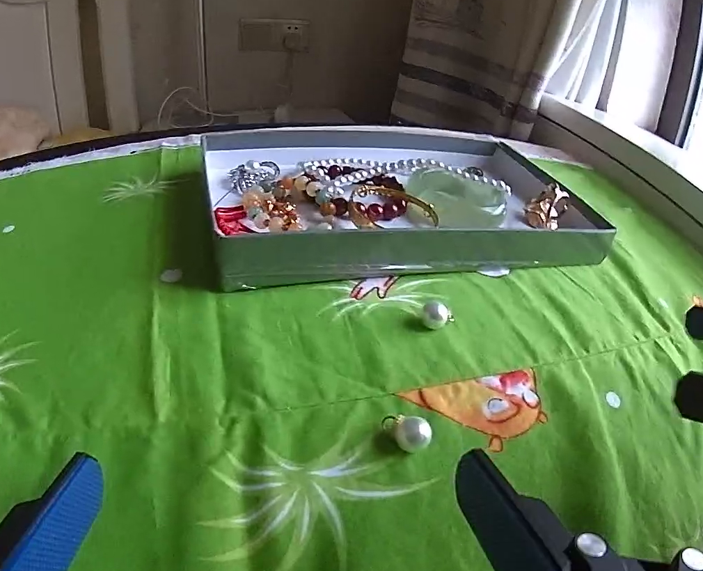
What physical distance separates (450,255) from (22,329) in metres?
0.236

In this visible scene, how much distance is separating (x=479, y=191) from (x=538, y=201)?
0.052 meters

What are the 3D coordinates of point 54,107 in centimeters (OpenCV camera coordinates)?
(-70.2, -47.4, 80.8)

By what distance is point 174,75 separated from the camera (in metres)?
0.902

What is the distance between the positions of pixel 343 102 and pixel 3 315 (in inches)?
41.83

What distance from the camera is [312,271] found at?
0.219 m

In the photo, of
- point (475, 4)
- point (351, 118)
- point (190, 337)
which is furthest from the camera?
point (351, 118)

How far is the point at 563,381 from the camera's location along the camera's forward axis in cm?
19.3

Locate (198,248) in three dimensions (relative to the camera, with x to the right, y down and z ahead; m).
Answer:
(-0.089, -0.023, 0.241)

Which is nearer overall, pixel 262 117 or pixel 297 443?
pixel 297 443

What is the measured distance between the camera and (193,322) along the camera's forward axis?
0.191 metres

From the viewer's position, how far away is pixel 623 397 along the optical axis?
7.54 inches

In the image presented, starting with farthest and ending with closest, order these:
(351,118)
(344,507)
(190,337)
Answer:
(351,118), (190,337), (344,507)

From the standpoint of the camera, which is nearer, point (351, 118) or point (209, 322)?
point (209, 322)

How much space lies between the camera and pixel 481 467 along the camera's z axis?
0.096 meters

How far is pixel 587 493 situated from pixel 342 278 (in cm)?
16.1

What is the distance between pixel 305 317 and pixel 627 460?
0.570ft

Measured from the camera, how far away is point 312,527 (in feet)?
0.402

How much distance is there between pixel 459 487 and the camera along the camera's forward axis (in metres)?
0.105

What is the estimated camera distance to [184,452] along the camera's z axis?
0.136 m

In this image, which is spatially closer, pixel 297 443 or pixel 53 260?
pixel 297 443

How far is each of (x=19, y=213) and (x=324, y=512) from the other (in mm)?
315

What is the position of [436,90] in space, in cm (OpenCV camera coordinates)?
(18.2, -39.6, 79.8)
